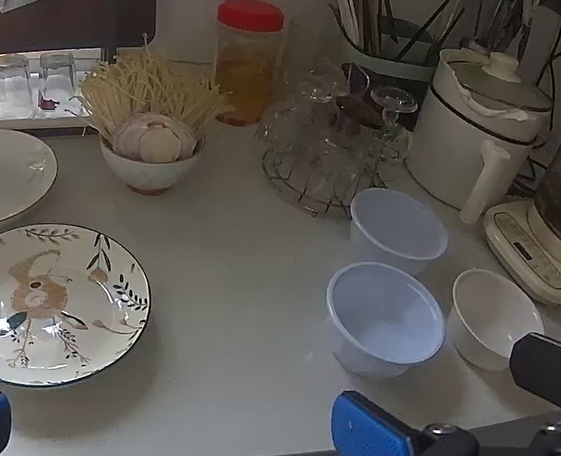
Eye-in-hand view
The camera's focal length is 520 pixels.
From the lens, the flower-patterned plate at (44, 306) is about 42.0cm away.
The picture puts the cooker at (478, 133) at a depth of 64.2cm.
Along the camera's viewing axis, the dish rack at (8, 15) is 55.6cm out.
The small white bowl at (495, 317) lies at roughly 55.2cm from the camera.
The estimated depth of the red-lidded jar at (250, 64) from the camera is 70.6cm.
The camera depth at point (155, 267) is 50.0cm.
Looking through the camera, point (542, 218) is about 65.1cm away.
